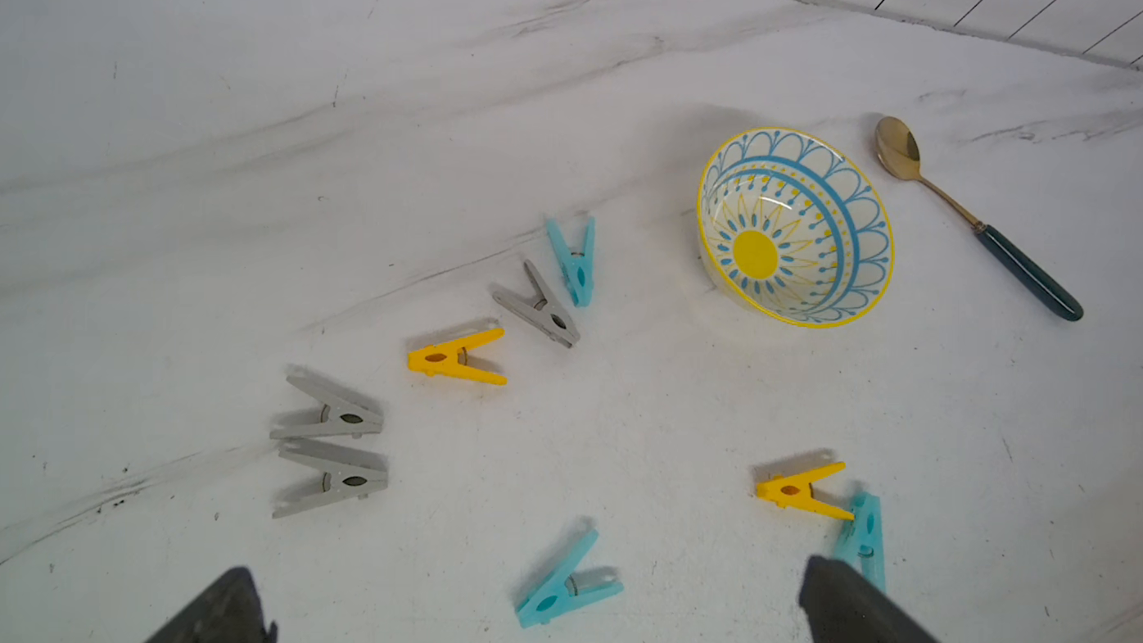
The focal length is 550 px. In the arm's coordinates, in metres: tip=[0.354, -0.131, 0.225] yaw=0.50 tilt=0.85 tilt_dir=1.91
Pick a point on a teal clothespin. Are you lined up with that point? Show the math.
Teal clothespin: at (563, 586)
Spot straight below the gripper: (445, 527)
Offset right in the picture ≈ 0.060 m
Offset up in the picture ≈ -0.026 m
Picture right, in the arm's axes = (cos(yaw), sin(yaw)) = (cos(0.50), sin(0.50)) = (0.878, 0.479)
Picture up, in the arm's axes = (-sin(yaw), cos(yaw)) = (-0.479, 0.878)
Move = offset right × picture right + offset up × picture up = 0.060 × (0.878, 0.479) + (-0.026) × (-0.479, 0.878) = (0.065, 0.006) m
Target = tip + move = (0.354, -0.131) + (0.065, 0.006) = (0.419, -0.125) m
Distance to move = √(0.065² + 0.006²) = 0.065 m
Lined up (within 0.02 m)? 0.065 ≥ 0.02, so no
